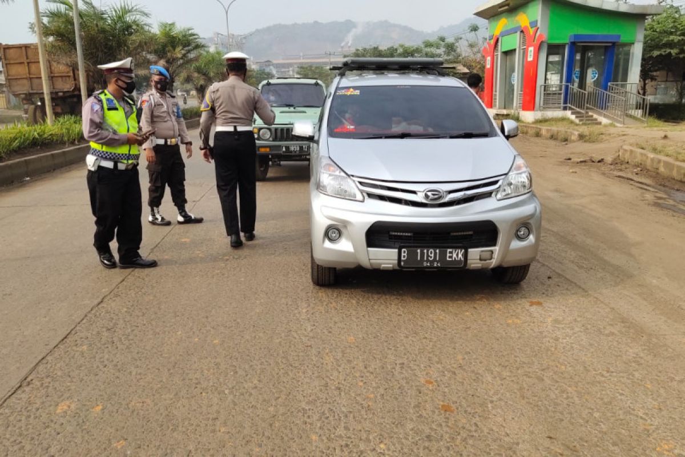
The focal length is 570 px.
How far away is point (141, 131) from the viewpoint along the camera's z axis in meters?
6.75

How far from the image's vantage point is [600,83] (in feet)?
80.0

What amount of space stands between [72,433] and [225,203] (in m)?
3.44

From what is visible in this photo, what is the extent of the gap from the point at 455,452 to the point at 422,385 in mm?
598

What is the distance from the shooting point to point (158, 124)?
6754mm

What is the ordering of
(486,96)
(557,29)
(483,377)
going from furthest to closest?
1. (486,96)
2. (557,29)
3. (483,377)

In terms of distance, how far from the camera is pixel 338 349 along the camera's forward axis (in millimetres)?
3574

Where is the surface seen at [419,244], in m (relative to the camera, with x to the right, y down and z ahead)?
(0.55, 0.12, 4.07)

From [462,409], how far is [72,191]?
8662 mm

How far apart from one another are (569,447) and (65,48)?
22409 mm

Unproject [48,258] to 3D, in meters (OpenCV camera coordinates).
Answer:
(-2.93, 0.30, 5.70)

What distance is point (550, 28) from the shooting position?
23500 mm

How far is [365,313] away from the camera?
415cm

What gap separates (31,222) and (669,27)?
30.2 metres

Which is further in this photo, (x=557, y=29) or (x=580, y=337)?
(x=557, y=29)

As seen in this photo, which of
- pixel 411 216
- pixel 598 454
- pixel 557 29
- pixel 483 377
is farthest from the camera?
pixel 557 29

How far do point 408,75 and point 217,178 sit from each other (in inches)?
90.6

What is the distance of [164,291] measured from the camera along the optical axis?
4.70 meters

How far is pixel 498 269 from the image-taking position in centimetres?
469

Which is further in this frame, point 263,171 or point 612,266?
point 263,171

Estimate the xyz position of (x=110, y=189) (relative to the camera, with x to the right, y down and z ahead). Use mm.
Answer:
(-2017, -335, 4980)

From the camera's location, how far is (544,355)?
3.47m

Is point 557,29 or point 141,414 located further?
point 557,29
